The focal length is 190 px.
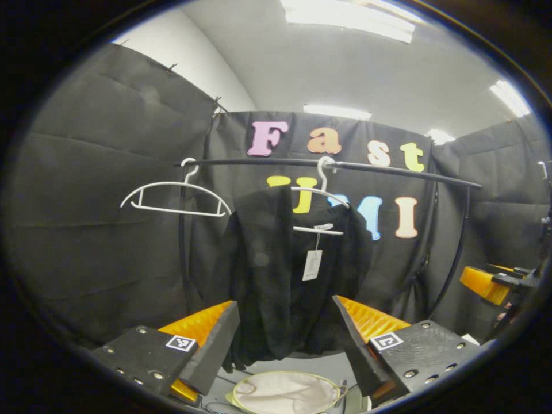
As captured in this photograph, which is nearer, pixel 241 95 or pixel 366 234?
pixel 366 234

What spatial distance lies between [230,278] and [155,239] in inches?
34.02

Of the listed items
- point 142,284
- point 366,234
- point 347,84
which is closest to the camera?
point 366,234

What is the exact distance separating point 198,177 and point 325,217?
3.615ft

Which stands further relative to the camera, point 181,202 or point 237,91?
point 237,91

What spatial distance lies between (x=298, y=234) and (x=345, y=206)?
15.9 centimetres

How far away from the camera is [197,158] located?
4.204ft

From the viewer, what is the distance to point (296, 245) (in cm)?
44.4

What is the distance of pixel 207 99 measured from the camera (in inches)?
51.90

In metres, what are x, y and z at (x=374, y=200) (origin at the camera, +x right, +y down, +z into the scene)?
(0.611, -0.044, 1.020)

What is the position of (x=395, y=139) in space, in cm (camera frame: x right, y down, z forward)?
(84.9, -55.6, 102.5)

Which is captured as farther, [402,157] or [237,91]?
[237,91]

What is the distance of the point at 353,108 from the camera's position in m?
2.626

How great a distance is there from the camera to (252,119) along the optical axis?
1361 millimetres

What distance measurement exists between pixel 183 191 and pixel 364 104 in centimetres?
323.2

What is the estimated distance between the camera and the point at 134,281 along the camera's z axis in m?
0.718

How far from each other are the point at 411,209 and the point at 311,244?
87.9cm

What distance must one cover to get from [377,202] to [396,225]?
207 mm

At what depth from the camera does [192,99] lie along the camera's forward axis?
114.1 cm

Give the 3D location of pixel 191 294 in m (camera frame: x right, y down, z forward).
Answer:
(-0.624, 0.715, 1.090)

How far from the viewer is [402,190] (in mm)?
946

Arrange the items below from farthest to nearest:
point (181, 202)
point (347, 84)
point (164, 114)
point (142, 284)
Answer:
1. point (347, 84)
2. point (164, 114)
3. point (142, 284)
4. point (181, 202)

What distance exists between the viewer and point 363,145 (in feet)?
3.725
